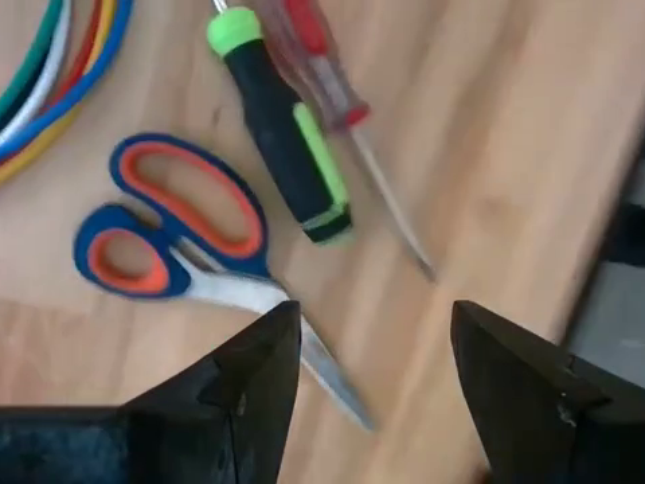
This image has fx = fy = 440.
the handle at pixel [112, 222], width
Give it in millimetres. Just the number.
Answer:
35
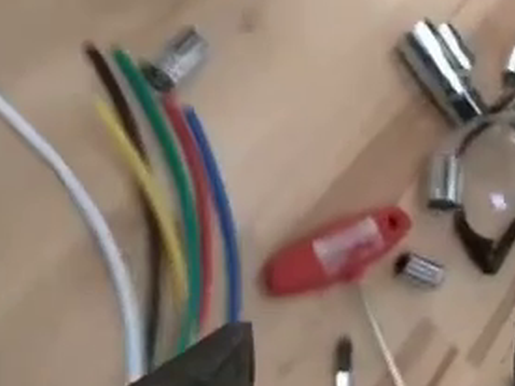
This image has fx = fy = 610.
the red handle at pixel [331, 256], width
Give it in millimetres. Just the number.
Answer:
27
